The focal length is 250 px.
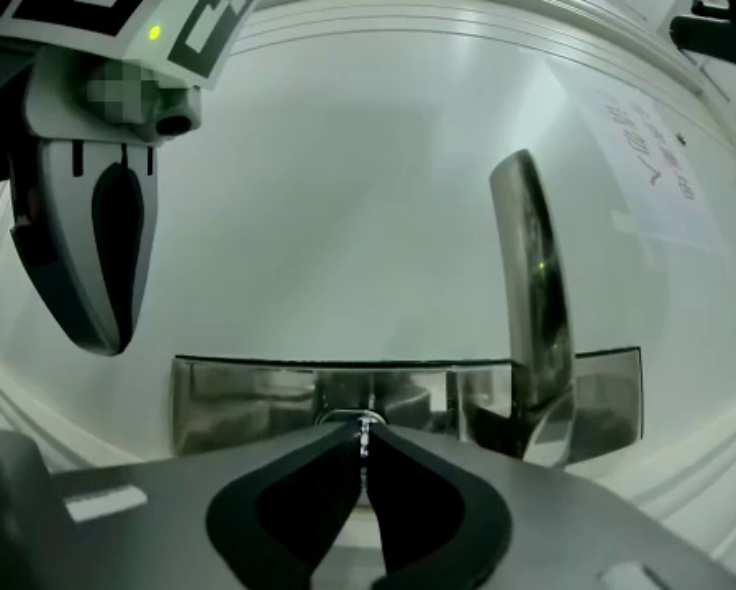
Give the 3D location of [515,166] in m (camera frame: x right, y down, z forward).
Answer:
(0.064, -0.057, 0.092)

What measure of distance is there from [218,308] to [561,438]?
0.204m

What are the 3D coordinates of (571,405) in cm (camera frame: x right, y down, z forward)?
(7.2, 3.9, 6.7)

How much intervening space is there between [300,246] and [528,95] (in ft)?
0.956

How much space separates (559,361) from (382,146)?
193mm

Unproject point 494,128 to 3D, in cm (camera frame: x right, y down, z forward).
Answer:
(11.3, -15.3, 18.7)

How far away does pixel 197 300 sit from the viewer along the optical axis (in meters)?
0.163

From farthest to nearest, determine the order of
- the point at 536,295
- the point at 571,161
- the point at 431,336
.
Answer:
1. the point at 571,161
2. the point at 431,336
3. the point at 536,295

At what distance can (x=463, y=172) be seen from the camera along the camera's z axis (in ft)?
0.576

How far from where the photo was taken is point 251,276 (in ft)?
0.543

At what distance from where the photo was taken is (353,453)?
9.3 cm

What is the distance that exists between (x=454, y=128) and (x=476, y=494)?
0.248 m

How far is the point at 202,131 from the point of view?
0.207 m

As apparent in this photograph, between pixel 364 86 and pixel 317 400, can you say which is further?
pixel 364 86

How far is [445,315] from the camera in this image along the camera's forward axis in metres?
0.151

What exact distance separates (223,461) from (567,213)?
0.849ft

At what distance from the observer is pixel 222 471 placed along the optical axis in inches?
2.45

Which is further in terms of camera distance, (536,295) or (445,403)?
(445,403)

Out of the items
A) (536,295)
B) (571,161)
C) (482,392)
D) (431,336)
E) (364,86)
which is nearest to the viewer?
(536,295)

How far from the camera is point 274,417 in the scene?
0.129 meters

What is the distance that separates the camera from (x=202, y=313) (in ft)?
0.527

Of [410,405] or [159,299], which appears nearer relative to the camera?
[410,405]

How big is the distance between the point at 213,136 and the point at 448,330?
27.9 centimetres
